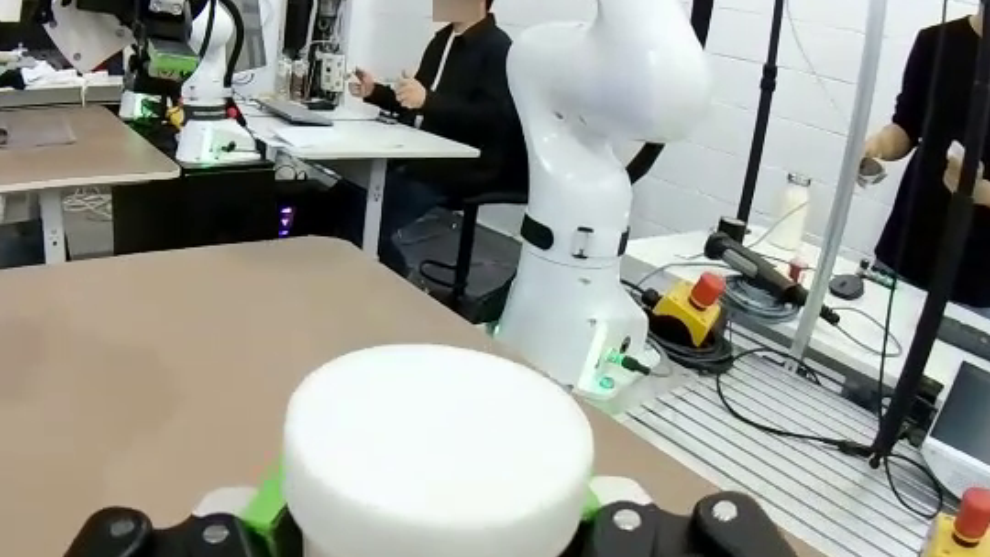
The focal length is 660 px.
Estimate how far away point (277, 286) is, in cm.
58.2
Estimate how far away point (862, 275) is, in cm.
113.1
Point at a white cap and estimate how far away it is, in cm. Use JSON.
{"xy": [439, 460], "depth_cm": 9.6}
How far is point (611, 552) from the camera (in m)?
0.093
